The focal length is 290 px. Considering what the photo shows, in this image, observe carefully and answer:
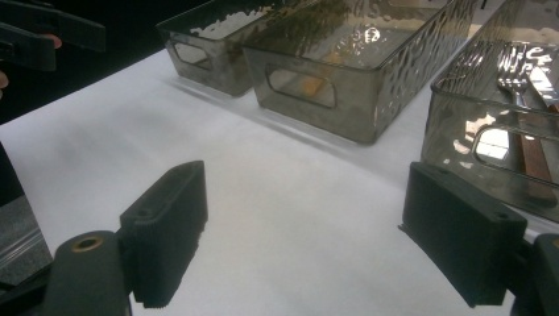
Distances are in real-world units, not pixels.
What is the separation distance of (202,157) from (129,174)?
0.08 meters

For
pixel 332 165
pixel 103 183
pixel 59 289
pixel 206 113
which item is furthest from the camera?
pixel 206 113

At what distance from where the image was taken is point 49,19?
0.859 feet

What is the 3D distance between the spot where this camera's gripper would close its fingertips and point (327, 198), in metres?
0.12

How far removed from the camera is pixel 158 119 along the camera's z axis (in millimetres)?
366

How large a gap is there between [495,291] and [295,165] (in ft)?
0.66

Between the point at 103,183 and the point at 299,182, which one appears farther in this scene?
the point at 103,183

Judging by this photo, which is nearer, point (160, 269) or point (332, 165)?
point (160, 269)

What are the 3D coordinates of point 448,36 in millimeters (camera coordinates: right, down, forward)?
(186, -134, 312)

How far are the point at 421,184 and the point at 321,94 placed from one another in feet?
0.70

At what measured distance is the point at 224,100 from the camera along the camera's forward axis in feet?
1.22

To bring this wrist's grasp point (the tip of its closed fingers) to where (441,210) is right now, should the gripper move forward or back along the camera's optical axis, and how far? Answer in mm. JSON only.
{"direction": "back", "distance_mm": 33}

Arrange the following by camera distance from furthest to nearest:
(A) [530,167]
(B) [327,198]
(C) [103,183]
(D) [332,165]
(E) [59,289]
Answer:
(C) [103,183], (D) [332,165], (B) [327,198], (A) [530,167], (E) [59,289]

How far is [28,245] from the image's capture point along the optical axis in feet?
3.60

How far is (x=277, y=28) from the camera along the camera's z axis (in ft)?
1.07

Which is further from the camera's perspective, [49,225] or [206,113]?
[206,113]

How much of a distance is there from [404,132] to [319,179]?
96 millimetres

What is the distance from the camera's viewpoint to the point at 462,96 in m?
0.17

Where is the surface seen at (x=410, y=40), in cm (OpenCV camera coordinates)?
(10.9, -9.8, 23.6)

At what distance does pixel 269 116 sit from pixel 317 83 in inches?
2.68

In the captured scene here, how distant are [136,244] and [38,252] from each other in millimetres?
1368

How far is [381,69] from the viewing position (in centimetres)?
21.4

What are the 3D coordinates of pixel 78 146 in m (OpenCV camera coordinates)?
(-0.249, -0.014, 0.353)

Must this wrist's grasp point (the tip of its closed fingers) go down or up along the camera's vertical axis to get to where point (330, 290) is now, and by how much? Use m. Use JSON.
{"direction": "down", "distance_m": 0.076}

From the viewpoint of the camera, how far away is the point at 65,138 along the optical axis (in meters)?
0.37

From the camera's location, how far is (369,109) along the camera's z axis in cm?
23.6

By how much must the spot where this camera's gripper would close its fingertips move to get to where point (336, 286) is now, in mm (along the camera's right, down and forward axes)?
(27, 74, 67)
